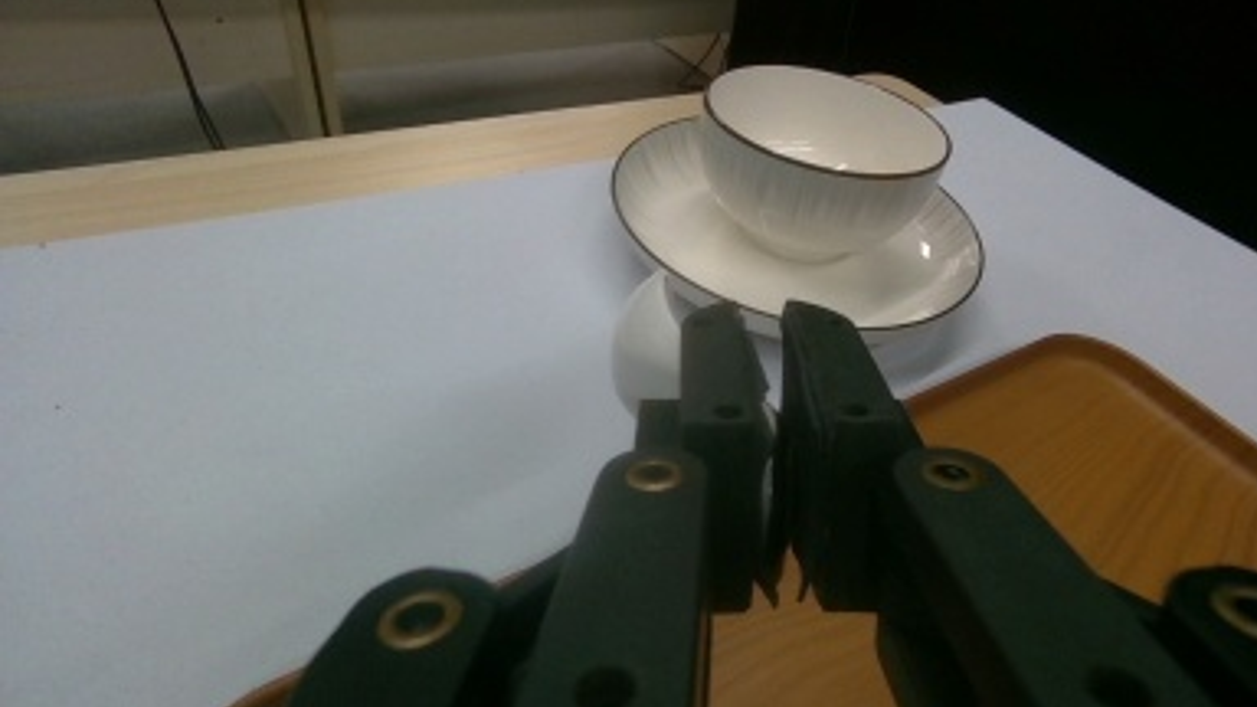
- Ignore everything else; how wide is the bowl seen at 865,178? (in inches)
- Looks like 4.4 in.
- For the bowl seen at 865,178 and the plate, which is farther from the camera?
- I'd go with the plate.
